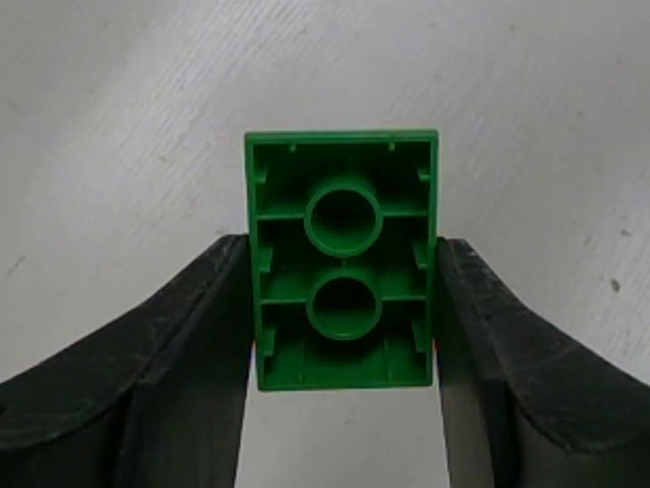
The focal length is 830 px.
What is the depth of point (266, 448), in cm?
32.7
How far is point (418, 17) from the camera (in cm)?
38.2
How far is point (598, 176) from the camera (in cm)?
37.8
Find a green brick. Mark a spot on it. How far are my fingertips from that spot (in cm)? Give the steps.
Where the fingertips would meet: at (340, 256), depth ≈ 14.9 cm
Green brick: at (340, 201), depth ≈ 14.8 cm
Forward = object depth − fingertip depth = 14.8 − 14.9 = -0.1 cm
Right of the fingertips ≈ 0.0 cm
Down from the fingertips ≈ -1.0 cm
Distance = √(forward² + right² + down²) = √((-0.1)² + 0.0² + (-1.0)²) = 1.0 cm
